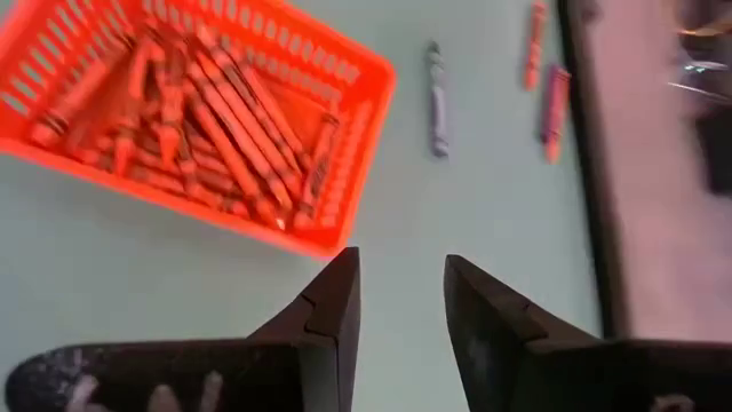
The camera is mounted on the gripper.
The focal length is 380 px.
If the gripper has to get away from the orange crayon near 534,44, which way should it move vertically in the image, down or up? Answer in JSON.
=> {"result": "down"}
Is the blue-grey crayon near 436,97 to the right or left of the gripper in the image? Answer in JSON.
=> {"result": "right"}
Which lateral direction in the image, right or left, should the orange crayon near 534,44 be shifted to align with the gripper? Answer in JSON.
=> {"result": "left"}
